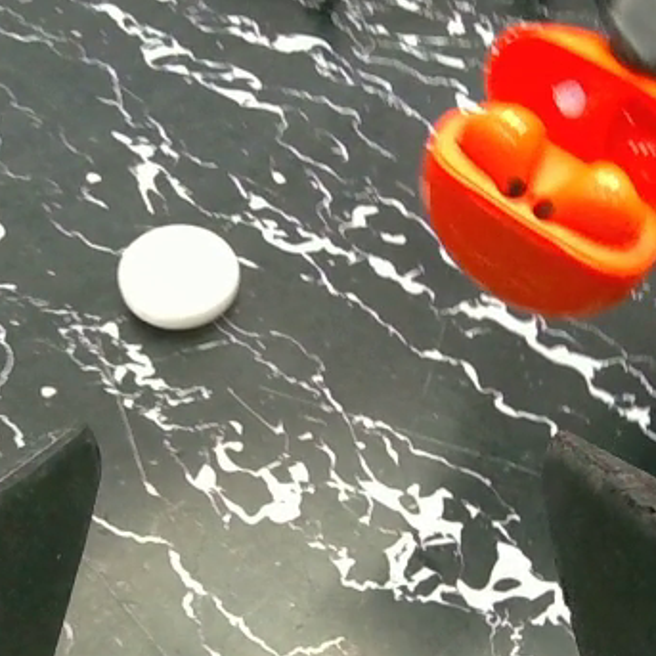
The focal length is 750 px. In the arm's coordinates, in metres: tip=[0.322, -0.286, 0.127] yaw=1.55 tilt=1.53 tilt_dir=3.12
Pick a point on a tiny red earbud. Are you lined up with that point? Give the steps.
Tiny red earbud: pixel (502, 136)
Going straight down, the gripper lands at: (301, 637)
Gap right in the picture ≈ 0.032 m
Gap up in the picture ≈ 0.042 m
Picture right, in the arm's axes = (cos(yaw), sin(yaw)) = (cos(1.55), sin(1.55)) = (0.021, 1.000)
Picture up, in the arm's axes = (-sin(yaw), cos(yaw)) = (-1.000, 0.021)
Move = gap right · picture right + gap up · picture up = 0.032 · (0.021, 1.000) + 0.042 · (-1.000, 0.021) = (-0.041, 0.033) m
Target = tip + move = (0.322, -0.286) + (-0.041, 0.033) = (0.281, -0.253) m
Distance to move = √((-0.041)² + 0.033²) = 0.053 m
Lined up (within 0.02 m)? 0.053 ≥ 0.02, so no
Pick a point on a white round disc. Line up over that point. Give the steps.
White round disc: pixel (178, 274)
Going straight down, the gripper lands at: (301, 637)
Gap right in the picture ≈ -0.055 m
Gap up in the picture ≈ 0.140 m
Picture right, in the arm's axes = (cos(yaw), sin(yaw)) = (cos(1.55), sin(1.55)) = (0.021, 1.000)
Picture up, in the arm's axes = (-sin(yaw), cos(yaw)) = (-1.000, 0.021)
Move = gap right · picture right + gap up · picture up = -0.055 · (0.021, 1.000) + 0.140 · (-1.000, 0.021) = (-0.141, -0.052) m
Target = tip + move = (0.322, -0.286) + (-0.141, -0.052) = (0.181, -0.338) m
Distance to move = √((-0.141)² + (-0.052)²) = 0.150 m
Already lined up (within 0.02 m)? 0.150 ≥ 0.02, so no
